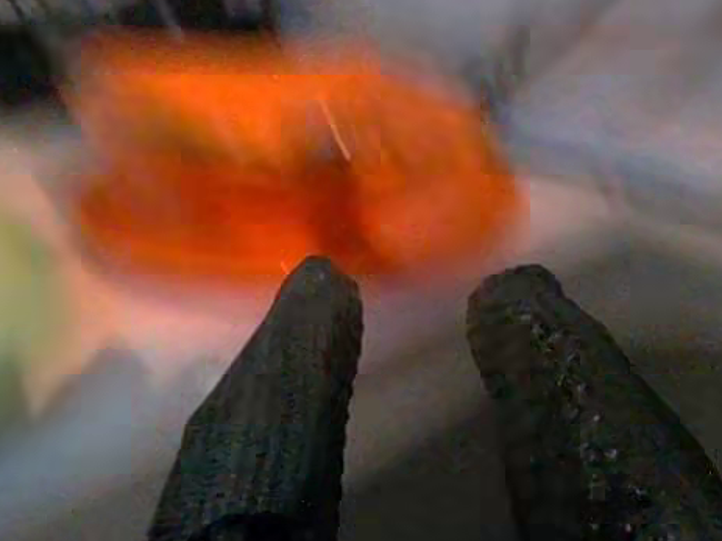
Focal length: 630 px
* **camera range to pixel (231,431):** 6 centimetres.
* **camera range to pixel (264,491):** 6 centimetres.
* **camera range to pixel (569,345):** 8 centimetres.
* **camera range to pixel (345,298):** 9 centimetres.
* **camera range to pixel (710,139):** 34 centimetres.
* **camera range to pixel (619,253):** 29 centimetres.
